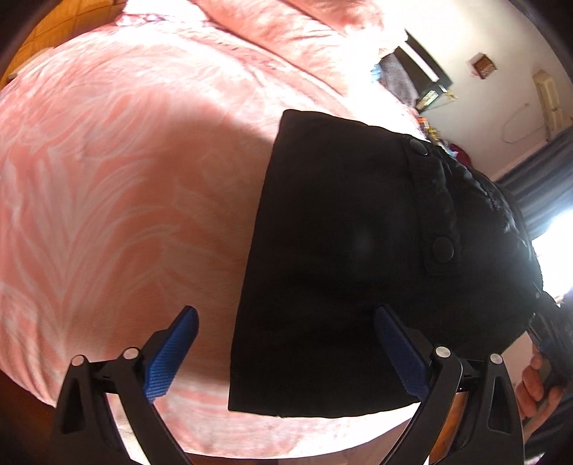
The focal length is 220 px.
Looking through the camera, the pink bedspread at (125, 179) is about 0.140m away.
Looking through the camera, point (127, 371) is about 0.053m away.
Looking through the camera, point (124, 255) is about 0.123m away.
